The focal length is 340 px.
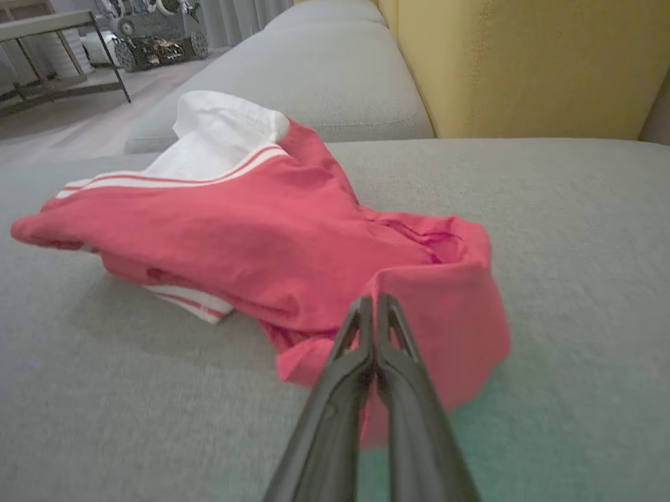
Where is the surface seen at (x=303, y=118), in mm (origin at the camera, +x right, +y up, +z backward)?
(-50, 218, -596)

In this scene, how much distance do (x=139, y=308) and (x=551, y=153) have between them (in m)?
0.395

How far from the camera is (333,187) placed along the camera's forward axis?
0.186 m

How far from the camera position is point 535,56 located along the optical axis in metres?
0.449

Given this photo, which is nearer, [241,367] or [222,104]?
[241,367]

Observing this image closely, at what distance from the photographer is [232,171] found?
0.209m

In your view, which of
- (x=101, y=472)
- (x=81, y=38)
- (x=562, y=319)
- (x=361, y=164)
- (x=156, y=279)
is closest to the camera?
(x=101, y=472)

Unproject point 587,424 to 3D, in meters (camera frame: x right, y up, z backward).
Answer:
(0.115, -0.080, -0.139)

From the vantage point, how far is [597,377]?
15.4 centimetres

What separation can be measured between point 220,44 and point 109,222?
151.54 inches

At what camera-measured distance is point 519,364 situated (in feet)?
0.539

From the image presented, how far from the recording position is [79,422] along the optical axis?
17.5 centimetres

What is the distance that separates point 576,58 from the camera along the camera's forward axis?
17.44 inches

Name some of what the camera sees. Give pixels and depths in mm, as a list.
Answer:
- metal-legged table (8, 35): 1695 mm
- garment (258, 230): 165 mm

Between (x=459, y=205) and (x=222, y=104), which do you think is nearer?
(x=222, y=104)

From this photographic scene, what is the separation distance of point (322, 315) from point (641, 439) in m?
0.154

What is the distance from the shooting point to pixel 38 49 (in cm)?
266.0

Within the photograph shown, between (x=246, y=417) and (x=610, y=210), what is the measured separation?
29.7 cm
